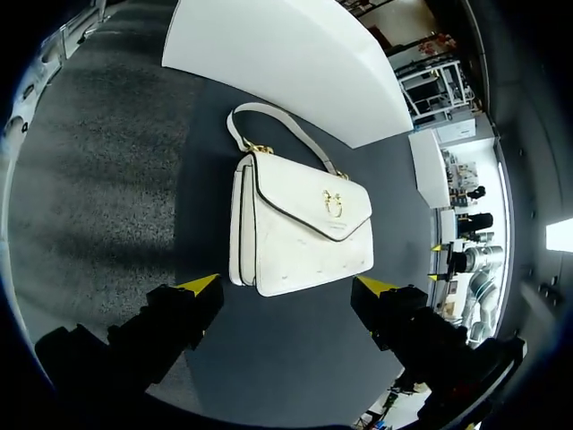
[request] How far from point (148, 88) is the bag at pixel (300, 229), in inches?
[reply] 9.8 inches
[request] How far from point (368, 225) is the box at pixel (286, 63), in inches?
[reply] 9.8 inches
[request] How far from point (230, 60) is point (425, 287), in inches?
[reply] 48.0 inches
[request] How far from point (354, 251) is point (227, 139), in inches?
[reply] 8.4 inches
